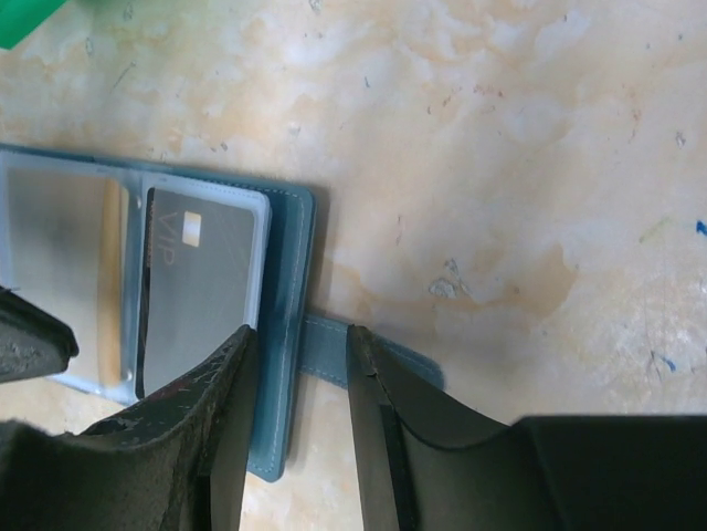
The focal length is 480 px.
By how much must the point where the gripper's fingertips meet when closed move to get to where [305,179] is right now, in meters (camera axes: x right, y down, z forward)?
(0.000, -0.049, 0.008)

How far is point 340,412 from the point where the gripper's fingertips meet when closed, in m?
0.034

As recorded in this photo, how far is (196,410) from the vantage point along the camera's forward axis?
0.079m

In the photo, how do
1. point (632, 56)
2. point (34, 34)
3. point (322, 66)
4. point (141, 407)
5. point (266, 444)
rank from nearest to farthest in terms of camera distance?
point (141, 407) → point (632, 56) → point (322, 66) → point (266, 444) → point (34, 34)

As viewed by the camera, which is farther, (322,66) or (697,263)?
(322,66)

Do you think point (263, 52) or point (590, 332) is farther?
point (263, 52)

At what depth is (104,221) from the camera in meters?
0.179

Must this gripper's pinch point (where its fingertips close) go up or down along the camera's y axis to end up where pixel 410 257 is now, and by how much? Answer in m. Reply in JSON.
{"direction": "up", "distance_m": 0.024}

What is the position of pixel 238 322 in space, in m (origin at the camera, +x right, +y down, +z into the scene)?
(-0.039, 0.019, 0.159)

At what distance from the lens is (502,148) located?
0.134 m

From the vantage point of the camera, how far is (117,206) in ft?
0.577

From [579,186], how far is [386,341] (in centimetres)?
7.0

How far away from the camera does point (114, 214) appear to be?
0.580 ft

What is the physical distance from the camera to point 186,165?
17.3 centimetres

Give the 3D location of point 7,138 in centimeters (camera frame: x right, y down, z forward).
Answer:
(-16.1, -5.9, 20.8)

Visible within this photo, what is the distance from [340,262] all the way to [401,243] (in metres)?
0.021

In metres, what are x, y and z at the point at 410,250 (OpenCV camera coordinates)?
(0.017, -0.005, 0.147)

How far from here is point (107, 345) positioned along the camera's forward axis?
7.48 inches

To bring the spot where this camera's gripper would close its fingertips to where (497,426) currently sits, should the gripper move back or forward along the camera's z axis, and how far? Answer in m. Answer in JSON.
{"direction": "back", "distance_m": 0.073}

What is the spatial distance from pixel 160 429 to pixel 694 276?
12.5 centimetres

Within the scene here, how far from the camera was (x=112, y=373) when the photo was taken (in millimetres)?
192

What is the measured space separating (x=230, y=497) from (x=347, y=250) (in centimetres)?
8.2

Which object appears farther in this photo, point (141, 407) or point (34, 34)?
point (34, 34)

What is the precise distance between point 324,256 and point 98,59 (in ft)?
0.406

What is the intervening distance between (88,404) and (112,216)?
9.3 centimetres

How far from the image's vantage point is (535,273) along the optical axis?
0.135 m

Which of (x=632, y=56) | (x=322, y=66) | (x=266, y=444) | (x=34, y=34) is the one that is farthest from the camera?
(x=34, y=34)
